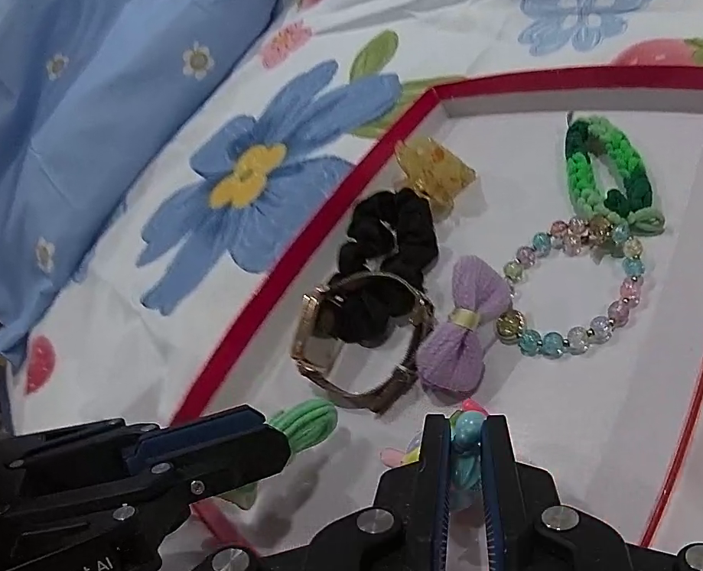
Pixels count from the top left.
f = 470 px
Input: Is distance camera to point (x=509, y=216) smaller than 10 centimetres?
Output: No
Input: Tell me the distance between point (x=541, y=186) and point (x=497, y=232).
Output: 3.4 centimetres
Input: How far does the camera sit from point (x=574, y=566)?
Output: 5.7 centimetres
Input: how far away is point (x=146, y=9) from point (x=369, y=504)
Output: 74.6 centimetres
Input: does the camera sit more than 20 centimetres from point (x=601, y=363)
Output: No
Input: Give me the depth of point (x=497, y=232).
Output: 21.6 centimetres
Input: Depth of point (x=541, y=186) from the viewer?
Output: 21.6 centimetres
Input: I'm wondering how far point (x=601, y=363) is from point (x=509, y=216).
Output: 9.6 centimetres
